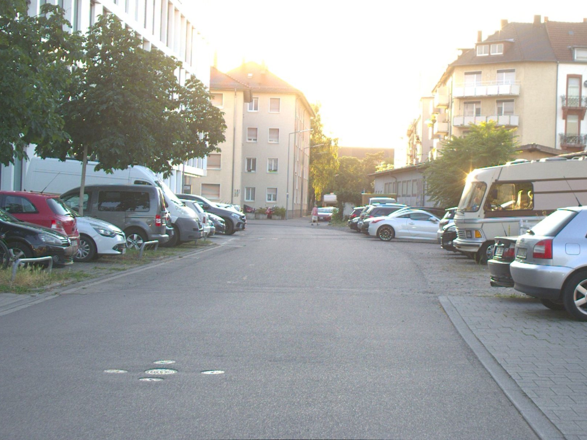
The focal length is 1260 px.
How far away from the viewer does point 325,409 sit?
9035 millimetres

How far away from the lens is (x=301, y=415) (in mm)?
8805

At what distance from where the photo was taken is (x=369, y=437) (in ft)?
26.2

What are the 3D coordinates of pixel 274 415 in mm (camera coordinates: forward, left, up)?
(8743, 129, -1350)

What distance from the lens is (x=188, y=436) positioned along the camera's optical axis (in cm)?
801

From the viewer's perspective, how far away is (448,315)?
52.6 ft

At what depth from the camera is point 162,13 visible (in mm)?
70911

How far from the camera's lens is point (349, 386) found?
1019cm

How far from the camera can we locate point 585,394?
31.9 ft

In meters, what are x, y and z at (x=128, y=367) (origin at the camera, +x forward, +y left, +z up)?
(11.01, 1.44, -1.29)

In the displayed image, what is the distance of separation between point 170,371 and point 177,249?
75.5 ft

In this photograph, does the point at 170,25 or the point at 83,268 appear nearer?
the point at 83,268

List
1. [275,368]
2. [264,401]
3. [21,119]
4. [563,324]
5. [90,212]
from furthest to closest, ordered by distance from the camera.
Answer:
[90,212] → [21,119] → [563,324] → [275,368] → [264,401]

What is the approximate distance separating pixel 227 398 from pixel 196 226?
28.9 metres

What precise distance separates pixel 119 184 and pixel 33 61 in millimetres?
13560

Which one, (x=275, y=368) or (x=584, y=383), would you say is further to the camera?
(x=275, y=368)

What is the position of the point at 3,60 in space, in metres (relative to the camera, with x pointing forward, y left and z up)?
(20.03, 4.62, 2.53)

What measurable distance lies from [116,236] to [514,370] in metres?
18.1

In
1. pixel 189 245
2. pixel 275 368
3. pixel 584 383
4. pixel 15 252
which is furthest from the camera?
pixel 189 245

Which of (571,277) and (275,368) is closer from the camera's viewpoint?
(275,368)

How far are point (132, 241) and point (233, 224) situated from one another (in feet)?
74.1

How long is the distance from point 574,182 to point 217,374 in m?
22.0

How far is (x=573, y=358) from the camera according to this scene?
11774 mm
